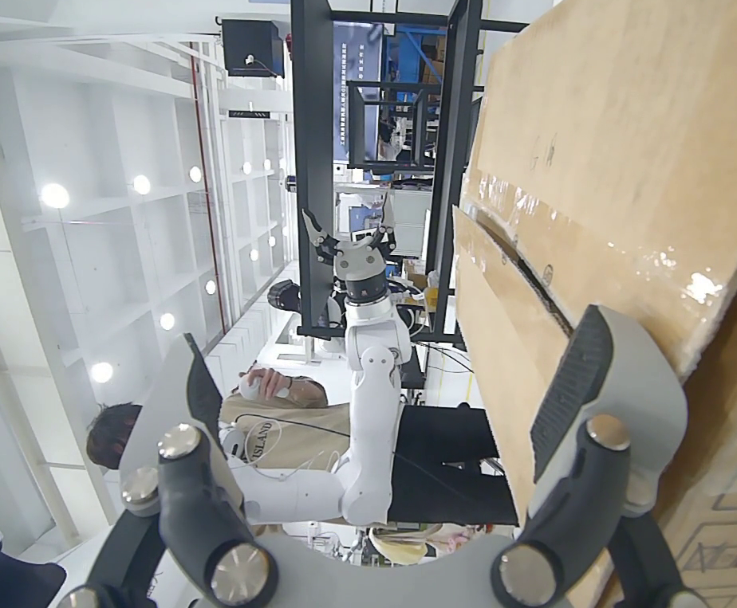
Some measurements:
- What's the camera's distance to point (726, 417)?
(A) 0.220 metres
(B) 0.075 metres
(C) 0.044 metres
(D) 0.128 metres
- (B) 0.075 metres
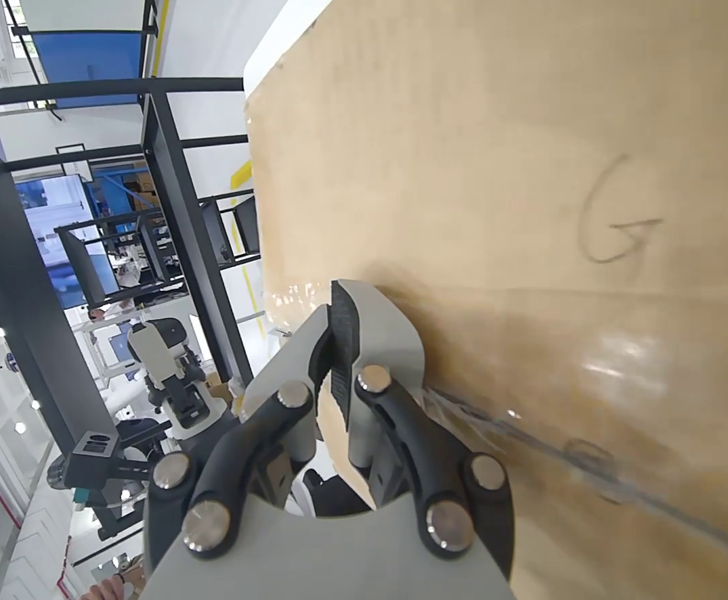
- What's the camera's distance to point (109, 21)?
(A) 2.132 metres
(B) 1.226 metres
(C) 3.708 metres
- (A) 2.132 metres
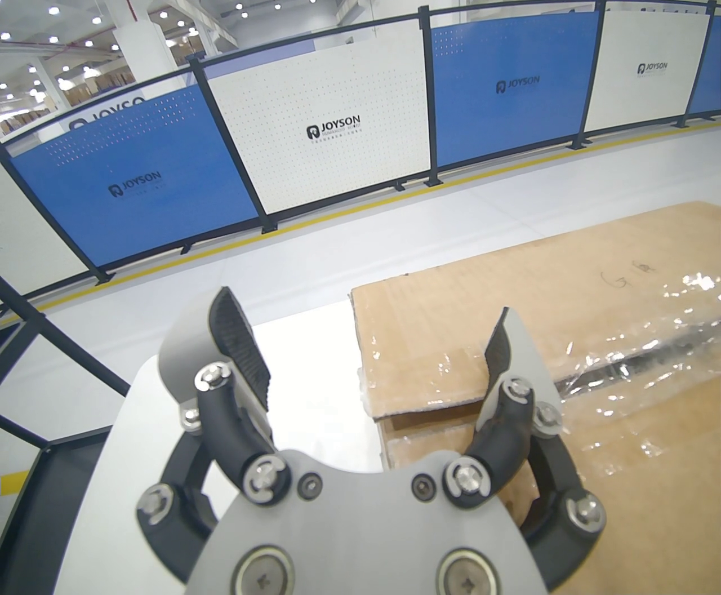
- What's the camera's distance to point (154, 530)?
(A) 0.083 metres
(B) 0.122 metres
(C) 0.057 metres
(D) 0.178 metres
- (C) 0.057 metres
